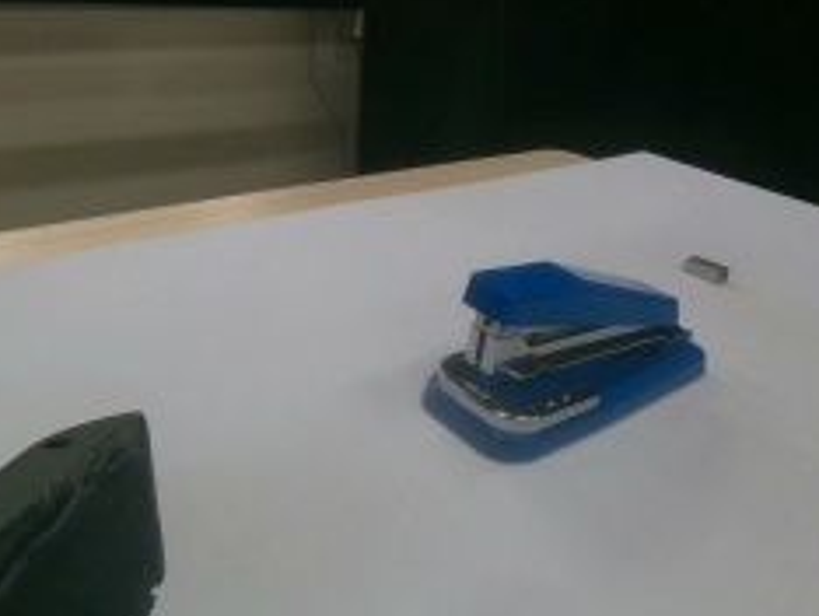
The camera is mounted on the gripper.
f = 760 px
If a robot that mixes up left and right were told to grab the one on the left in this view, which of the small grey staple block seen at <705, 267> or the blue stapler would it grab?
The small grey staple block.
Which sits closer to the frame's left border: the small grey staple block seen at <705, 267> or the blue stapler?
The blue stapler.
